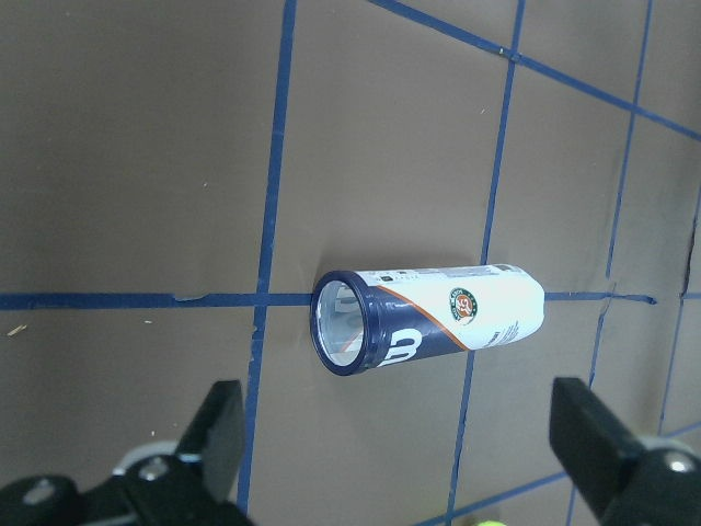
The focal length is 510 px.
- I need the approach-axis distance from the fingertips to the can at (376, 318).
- about 189 millimetres
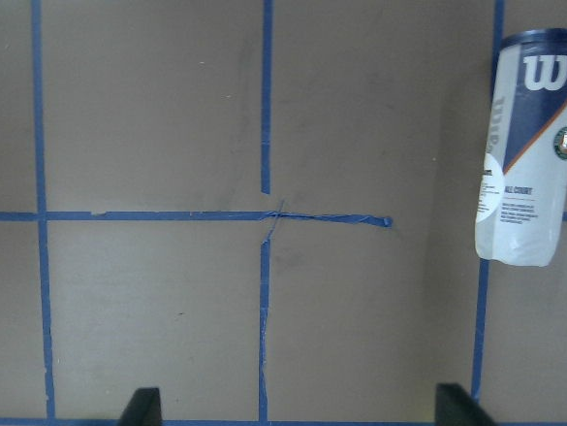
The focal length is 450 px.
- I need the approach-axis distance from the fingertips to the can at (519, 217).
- about 265 millimetres
